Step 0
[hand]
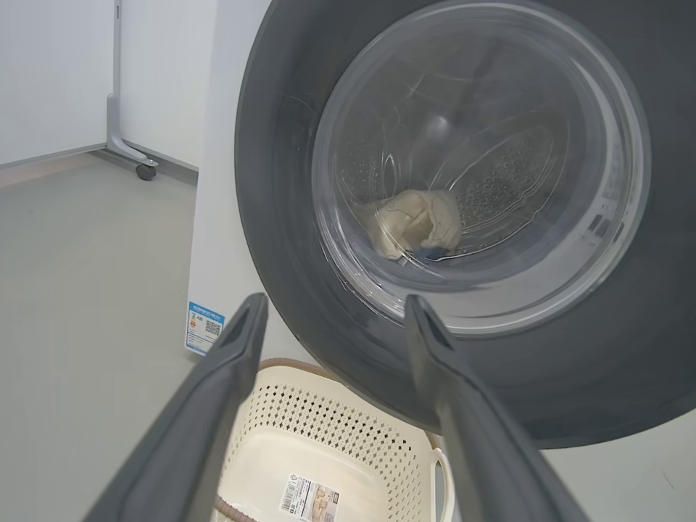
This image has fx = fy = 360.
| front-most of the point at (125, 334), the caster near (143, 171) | point at (125, 334) |
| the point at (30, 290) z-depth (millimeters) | 674 |
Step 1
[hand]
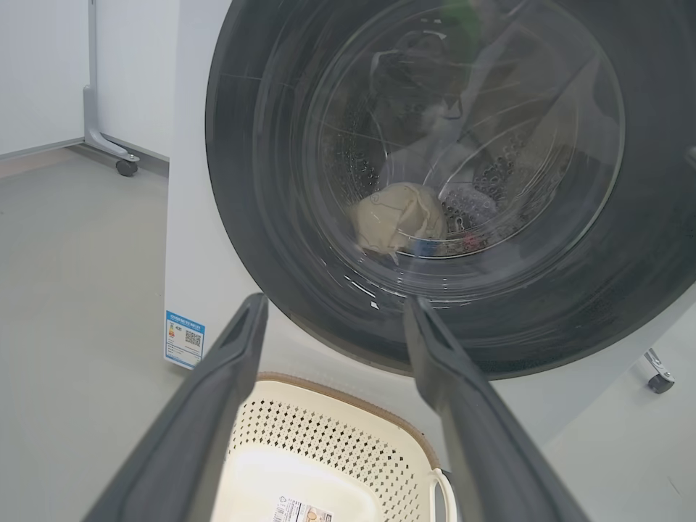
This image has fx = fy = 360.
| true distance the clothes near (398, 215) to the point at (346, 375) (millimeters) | 238 |
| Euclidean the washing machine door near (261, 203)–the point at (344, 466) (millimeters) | 411 |
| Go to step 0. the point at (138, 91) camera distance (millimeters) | 1122 |
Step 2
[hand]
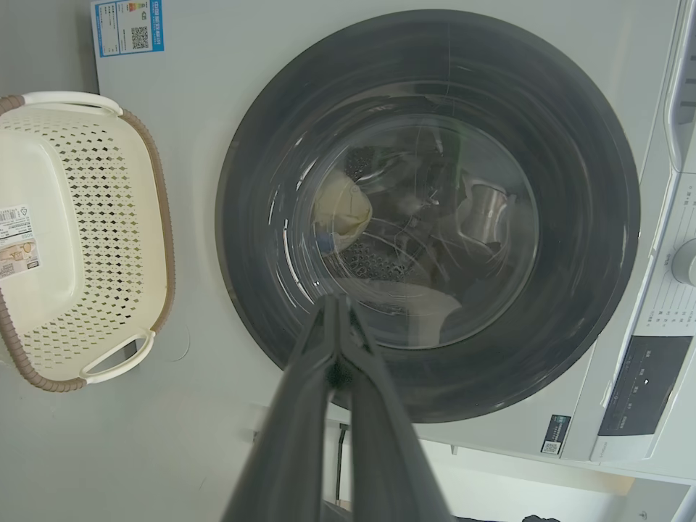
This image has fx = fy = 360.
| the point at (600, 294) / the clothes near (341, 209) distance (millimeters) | 328 |
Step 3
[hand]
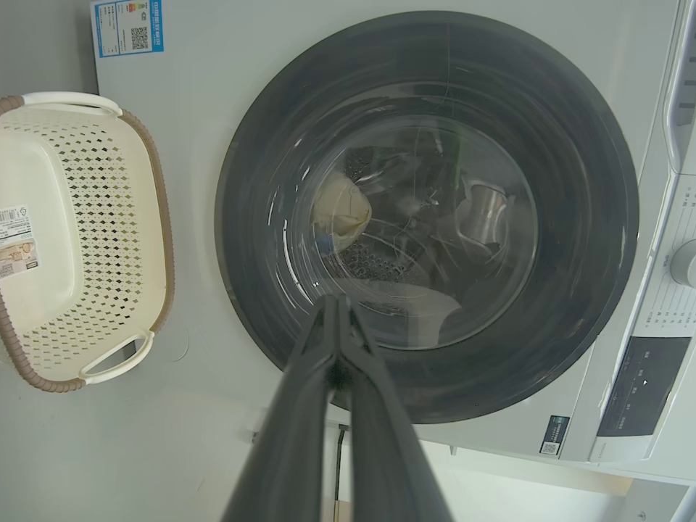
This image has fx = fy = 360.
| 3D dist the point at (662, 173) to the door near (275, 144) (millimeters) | 422 |
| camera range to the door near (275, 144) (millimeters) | 420 |
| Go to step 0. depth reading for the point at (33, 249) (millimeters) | 769 |
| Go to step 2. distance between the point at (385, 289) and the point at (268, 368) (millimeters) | 214 |
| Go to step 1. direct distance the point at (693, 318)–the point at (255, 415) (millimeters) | 1910 |
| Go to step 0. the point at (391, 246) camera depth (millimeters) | 486 |
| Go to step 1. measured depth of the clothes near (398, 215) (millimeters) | 453 |
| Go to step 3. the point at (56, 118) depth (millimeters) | 370 |
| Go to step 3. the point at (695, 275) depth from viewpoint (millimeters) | 378 |
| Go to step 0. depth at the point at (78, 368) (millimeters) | 573 |
